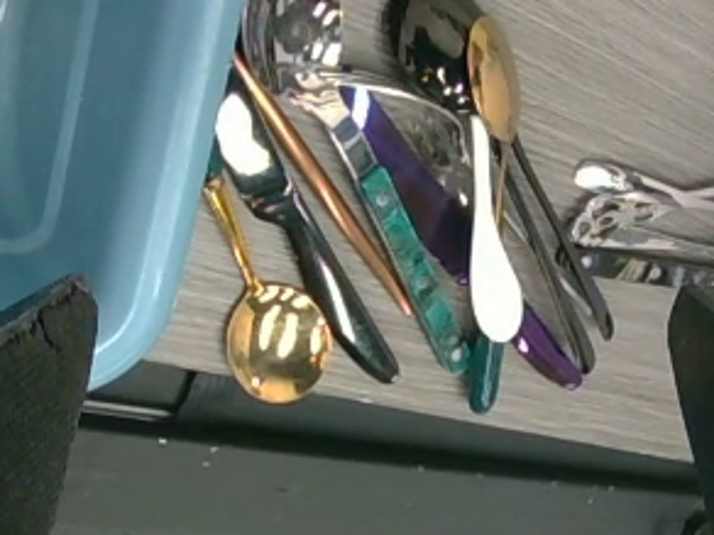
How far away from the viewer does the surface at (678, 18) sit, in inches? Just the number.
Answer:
16.1
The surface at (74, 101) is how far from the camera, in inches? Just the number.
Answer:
10.1
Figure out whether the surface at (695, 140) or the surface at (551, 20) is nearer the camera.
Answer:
surface at (551, 20)
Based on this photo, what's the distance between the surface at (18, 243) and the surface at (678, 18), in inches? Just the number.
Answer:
11.6
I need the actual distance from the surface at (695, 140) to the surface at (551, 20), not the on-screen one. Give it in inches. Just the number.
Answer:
4.5
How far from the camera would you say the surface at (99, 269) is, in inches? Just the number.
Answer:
9.4
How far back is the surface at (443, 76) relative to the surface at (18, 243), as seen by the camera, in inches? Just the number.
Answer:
3.3
